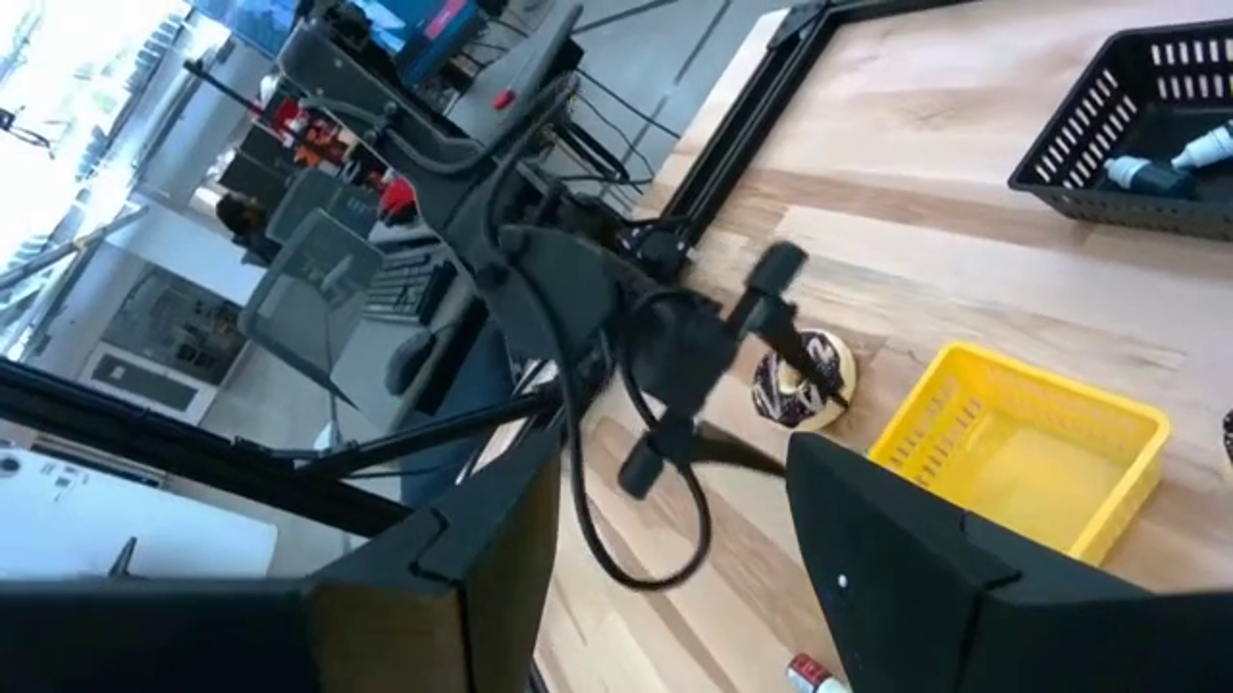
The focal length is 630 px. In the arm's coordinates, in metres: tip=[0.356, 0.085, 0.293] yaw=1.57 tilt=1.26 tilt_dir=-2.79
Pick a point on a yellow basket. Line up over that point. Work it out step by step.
Yellow basket: pixel (1033, 449)
Where the gripper would land: below the image
Gap right in the image ≈ 0.003 m
Gap up in the image ≈ 0.137 m
Image right, in the arm's axes = (cos(yaw), sin(yaw)) = (cos(1.57), sin(1.57)) = (0.001, 1.000)
Image up, in the arm's axes = (-sin(yaw), cos(yaw)) = (-1.000, 0.001)
Move = gap right × image right + gap up × image up = 0.003 × (0.001, 1.000) + 0.137 × (-1.000, 0.001) = (-0.137, 0.003) m
Target = tip + move = (0.356, 0.085) + (-0.137, 0.003) = (0.219, 0.088) m
Length of the move = √((-0.137)² + 0.003²) = 0.137 m
Already lined up (within 0.02 m)? 0.137 ≥ 0.02, so no
